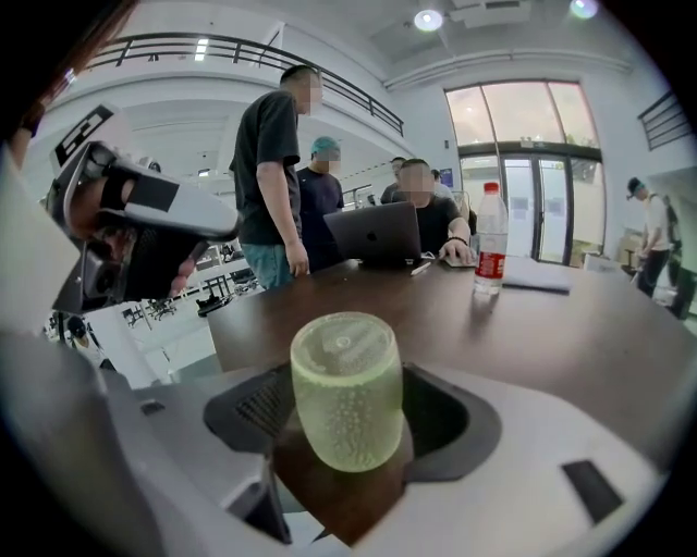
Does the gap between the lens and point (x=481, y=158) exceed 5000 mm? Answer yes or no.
no
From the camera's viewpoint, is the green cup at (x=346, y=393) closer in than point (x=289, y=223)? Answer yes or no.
yes
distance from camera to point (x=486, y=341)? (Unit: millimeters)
175
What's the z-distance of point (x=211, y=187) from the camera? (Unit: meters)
1.249
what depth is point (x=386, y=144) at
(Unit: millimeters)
2463
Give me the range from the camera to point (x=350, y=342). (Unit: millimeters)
87
